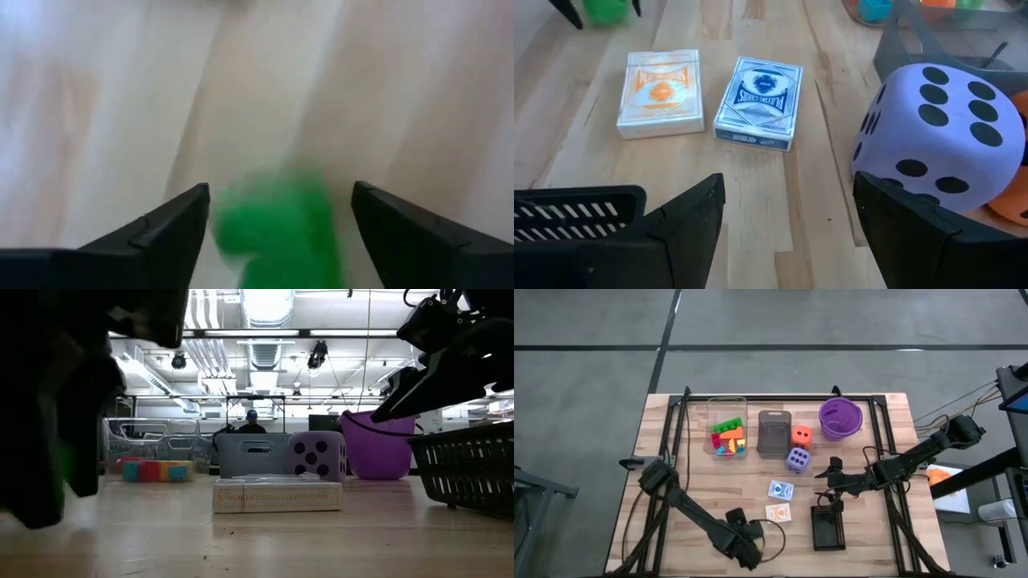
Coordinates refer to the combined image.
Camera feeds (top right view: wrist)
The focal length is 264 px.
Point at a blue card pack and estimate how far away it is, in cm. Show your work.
Position in the image: (758, 101)
Edge pixels: (723, 96), (797, 109)
Apparent span = √((797 − 723)² + (109 − 96)²) = 75 px
Physical span ≈ 6.5 cm
Distance from the camera = focal length × physical span / apparent span = 264 × 6.5 / 75 = 22.9 cm
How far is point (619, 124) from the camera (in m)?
0.205
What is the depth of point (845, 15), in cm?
36.4
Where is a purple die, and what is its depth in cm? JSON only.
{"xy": [939, 137], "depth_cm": 14.3}
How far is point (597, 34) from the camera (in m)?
0.294
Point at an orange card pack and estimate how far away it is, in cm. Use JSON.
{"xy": [663, 91], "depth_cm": 22.8}
